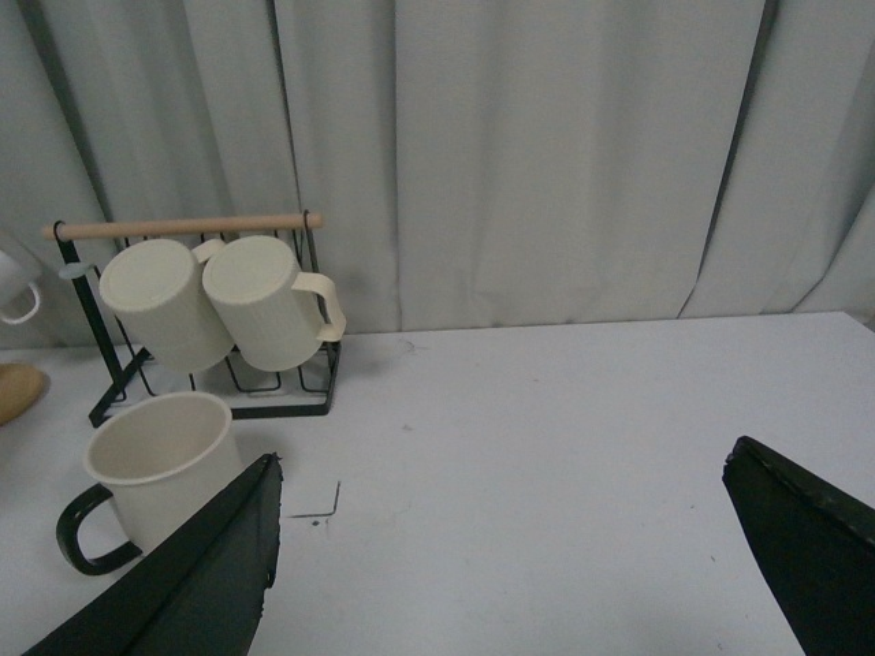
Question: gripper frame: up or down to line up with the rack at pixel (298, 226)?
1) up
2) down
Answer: 2

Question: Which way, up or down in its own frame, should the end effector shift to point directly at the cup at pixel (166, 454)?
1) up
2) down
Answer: 2

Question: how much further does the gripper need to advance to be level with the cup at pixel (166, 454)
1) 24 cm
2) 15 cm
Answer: 1

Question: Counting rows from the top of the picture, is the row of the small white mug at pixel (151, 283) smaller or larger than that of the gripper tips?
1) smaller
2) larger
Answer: 1

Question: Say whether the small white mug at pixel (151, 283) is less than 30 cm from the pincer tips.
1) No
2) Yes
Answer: 1

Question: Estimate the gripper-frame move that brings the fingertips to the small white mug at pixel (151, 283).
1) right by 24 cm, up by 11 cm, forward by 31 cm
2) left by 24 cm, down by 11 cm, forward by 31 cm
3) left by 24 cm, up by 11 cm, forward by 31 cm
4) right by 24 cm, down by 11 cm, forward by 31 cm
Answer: 2

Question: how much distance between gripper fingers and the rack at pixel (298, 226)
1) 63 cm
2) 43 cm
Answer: 2

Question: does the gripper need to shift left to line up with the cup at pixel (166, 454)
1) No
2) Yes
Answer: 2

